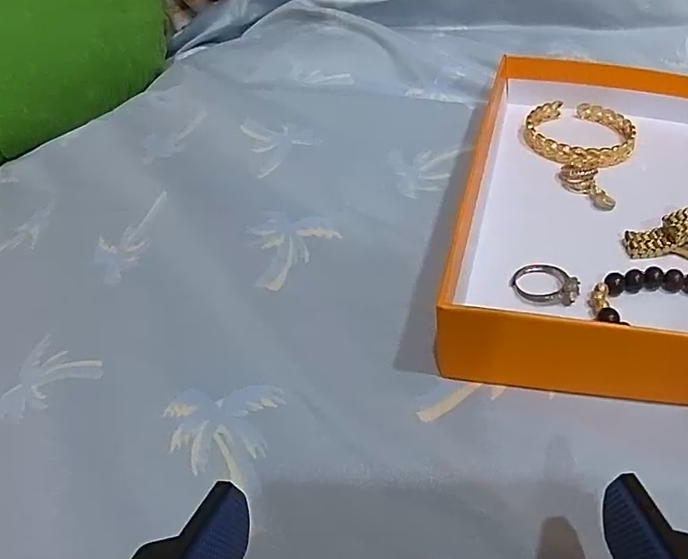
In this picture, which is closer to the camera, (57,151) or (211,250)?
(211,250)

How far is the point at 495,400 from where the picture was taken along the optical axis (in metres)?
0.15

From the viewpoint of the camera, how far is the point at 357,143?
281 millimetres

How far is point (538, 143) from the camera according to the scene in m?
0.25

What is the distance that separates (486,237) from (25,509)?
0.636 ft

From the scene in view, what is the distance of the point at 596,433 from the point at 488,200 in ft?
0.39

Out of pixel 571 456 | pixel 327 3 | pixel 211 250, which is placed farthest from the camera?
pixel 327 3

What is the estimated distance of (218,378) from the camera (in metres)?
0.18

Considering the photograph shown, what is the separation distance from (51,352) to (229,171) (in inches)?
4.96

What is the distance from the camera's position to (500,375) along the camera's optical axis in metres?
0.16

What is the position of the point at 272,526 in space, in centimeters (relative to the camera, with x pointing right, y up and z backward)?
(-2.0, -6.4, -13.5)

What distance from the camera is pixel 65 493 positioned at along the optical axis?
0.495ft

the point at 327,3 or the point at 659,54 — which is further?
the point at 327,3

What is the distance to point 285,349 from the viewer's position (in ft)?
0.60

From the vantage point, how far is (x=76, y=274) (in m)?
0.24

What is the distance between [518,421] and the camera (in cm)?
14.8

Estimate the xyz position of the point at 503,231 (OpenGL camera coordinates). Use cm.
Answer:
(6.2, 2.0, -21.3)

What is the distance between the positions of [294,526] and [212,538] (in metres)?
0.05

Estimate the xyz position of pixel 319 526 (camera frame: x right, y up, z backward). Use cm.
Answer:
(-0.8, -6.3, -13.3)

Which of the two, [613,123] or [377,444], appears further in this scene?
[613,123]

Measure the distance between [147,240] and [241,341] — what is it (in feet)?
0.29

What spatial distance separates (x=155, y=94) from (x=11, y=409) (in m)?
0.26

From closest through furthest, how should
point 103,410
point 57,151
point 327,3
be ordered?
1. point 103,410
2. point 57,151
3. point 327,3
